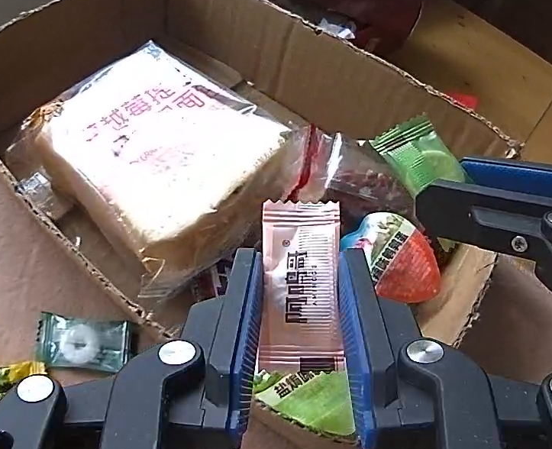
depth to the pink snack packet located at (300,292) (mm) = 121
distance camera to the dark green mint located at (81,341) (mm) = 191
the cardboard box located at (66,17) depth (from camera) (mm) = 239
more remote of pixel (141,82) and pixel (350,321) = pixel (141,82)
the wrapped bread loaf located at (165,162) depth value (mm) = 188
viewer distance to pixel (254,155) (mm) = 194
